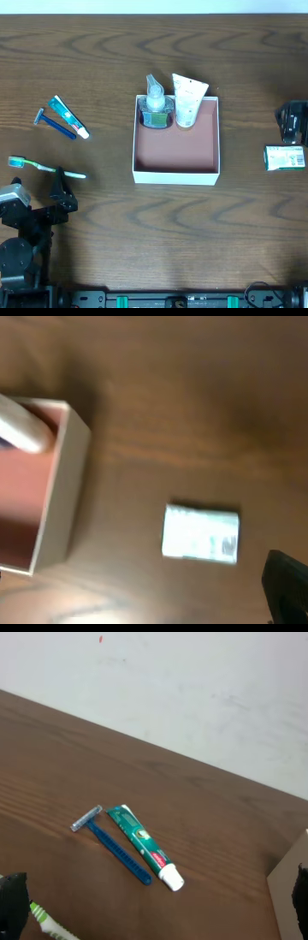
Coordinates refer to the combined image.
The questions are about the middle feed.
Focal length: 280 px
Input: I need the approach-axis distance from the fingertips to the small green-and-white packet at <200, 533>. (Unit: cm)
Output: 19.4
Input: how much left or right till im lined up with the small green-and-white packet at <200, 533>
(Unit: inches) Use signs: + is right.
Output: +3.4
